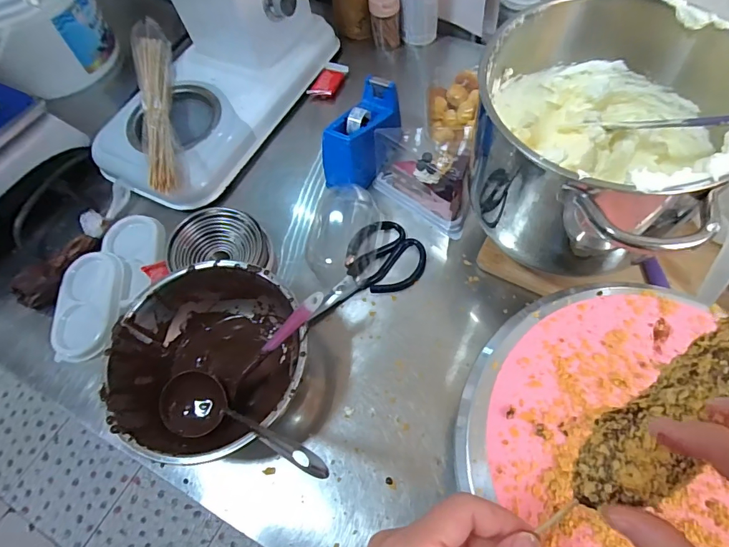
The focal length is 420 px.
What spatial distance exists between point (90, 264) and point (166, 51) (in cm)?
36.3

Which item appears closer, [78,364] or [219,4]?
[78,364]

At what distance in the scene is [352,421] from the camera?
46.5 centimetres

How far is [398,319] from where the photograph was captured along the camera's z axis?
514 mm

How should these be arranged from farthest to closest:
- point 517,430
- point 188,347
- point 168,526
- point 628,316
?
point 168,526 > point 188,347 > point 628,316 > point 517,430

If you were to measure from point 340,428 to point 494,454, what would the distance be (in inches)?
7.91

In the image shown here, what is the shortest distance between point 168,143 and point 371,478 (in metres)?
0.508

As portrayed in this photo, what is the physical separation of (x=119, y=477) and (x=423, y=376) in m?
1.140

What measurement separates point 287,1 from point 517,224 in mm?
480

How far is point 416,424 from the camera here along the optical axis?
448 mm

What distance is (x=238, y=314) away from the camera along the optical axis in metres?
0.536

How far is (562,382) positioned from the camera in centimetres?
32.7

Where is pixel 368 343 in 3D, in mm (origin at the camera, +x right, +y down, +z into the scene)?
(7, 87, 507)

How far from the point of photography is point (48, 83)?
28.91 inches

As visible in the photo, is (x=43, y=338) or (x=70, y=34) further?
(x=70, y=34)

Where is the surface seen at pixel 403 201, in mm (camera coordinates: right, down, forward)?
(57, -99, 594)

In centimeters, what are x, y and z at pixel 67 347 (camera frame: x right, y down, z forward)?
(-36.8, 9.5, 54.5)

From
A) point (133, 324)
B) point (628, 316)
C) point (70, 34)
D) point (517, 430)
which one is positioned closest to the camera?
point (517, 430)

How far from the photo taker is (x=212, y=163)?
2.033ft

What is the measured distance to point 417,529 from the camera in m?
0.186

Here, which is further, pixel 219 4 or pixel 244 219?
pixel 219 4

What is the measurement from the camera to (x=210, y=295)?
52.3 centimetres

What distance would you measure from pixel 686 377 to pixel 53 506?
1533 millimetres
